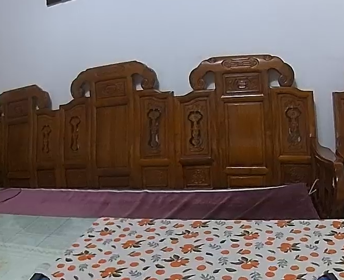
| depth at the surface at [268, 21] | 5.0 feet. |
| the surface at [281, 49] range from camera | 5.0 feet. |
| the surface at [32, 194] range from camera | 5.7 feet. |
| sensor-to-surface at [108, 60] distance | 5.8 feet. |
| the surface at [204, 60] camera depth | 5.3 feet. |
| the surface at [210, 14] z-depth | 5.2 feet. |
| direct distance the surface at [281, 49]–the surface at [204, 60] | 1.3 feet. |
